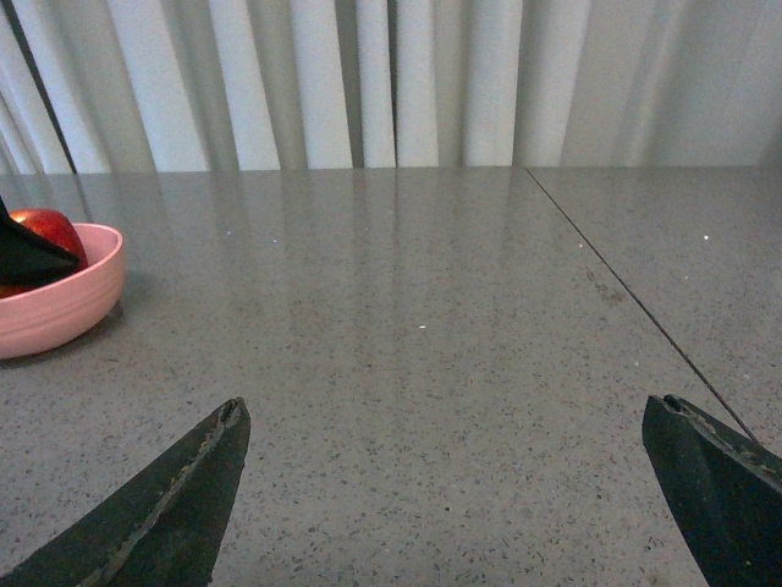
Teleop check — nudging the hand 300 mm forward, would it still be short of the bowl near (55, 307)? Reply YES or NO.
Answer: NO.
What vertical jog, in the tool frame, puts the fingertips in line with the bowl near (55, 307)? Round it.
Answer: 8 cm down.
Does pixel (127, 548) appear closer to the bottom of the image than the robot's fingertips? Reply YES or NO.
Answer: YES.
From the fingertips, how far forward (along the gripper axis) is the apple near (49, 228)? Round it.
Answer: 24 cm.
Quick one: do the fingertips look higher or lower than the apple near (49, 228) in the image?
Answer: Lower.
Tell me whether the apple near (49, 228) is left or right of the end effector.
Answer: Left.
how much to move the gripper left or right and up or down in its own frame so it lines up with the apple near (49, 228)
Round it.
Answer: 25 cm left; 6 cm down.
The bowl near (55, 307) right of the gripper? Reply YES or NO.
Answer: NO.
